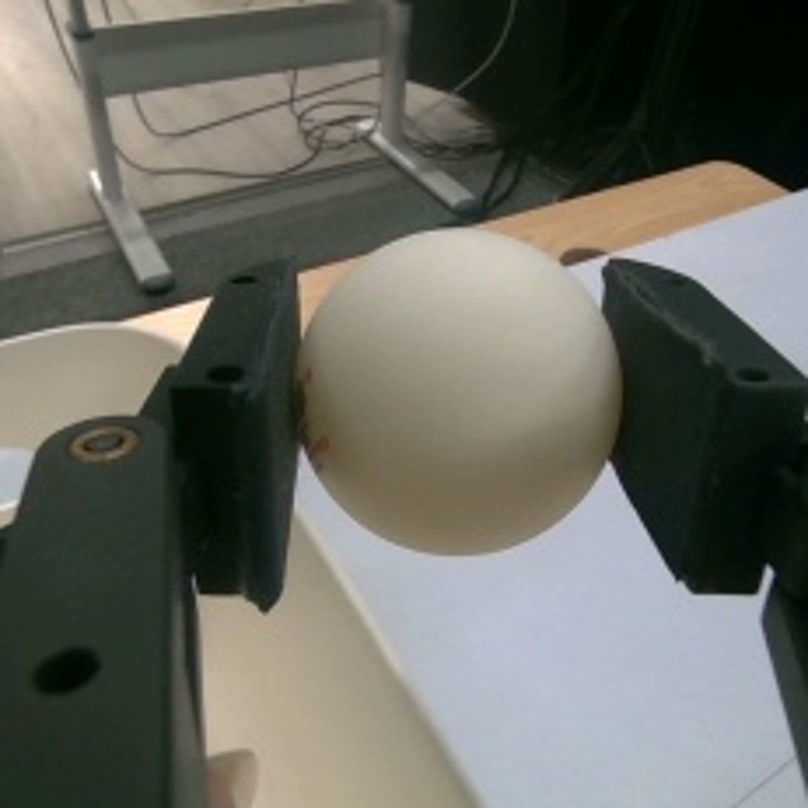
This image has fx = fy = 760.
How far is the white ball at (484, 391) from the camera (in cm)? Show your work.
Actual span ≈ 4.4 cm
Opposite edges: (302, 391), (620, 391)
Span in pixels = 620 - 302 = 318 px
Distance from the camera = focal length × actual span / span in pixels = 760 × 4.4 / 318 = 10.5 cm
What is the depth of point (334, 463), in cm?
10.3
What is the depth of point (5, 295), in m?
1.59
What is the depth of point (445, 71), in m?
2.07
